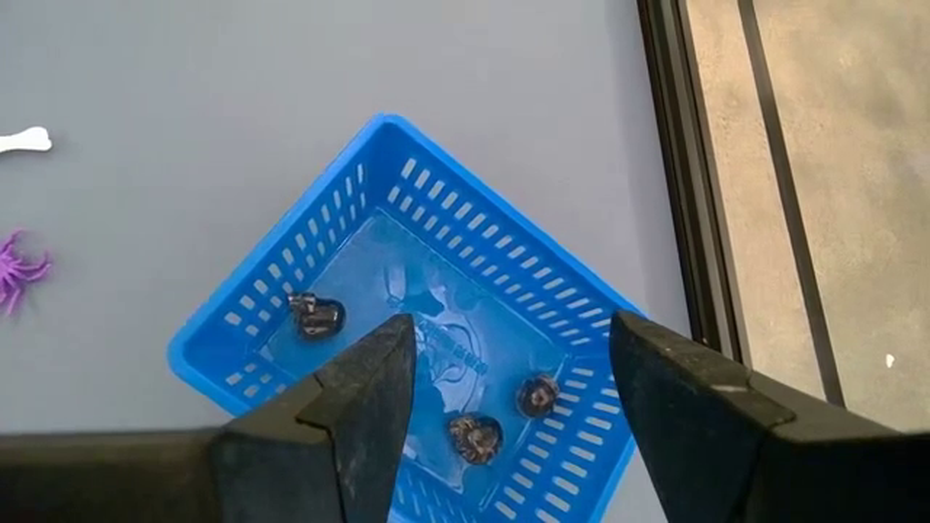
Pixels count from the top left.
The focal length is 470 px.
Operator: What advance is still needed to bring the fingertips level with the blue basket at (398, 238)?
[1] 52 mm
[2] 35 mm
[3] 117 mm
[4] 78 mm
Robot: [3] 117 mm
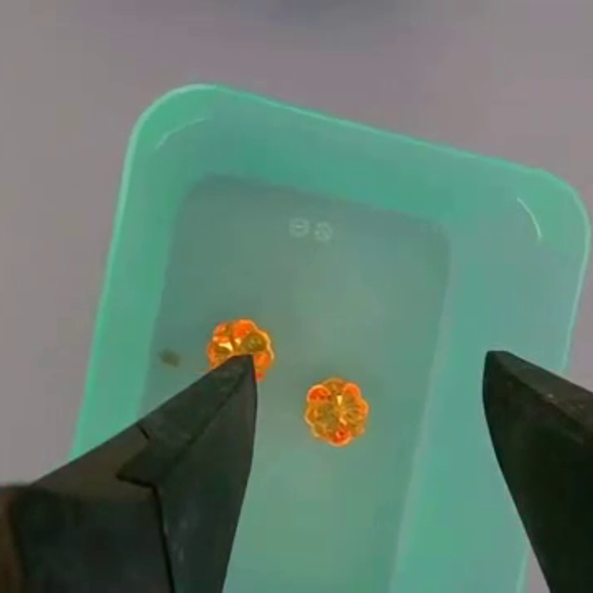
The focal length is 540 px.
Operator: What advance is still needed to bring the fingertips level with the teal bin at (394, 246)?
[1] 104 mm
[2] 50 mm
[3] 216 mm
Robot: [1] 104 mm
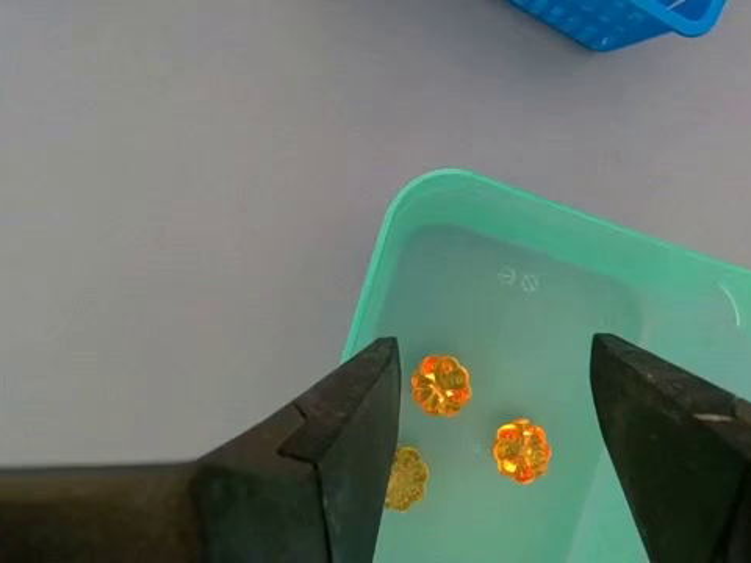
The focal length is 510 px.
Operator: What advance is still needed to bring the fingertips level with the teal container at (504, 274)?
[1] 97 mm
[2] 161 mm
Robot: [1] 97 mm
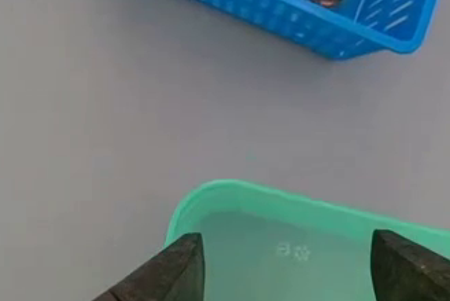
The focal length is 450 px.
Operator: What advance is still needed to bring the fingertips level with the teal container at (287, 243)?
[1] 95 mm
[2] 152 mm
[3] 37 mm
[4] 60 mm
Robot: [1] 95 mm
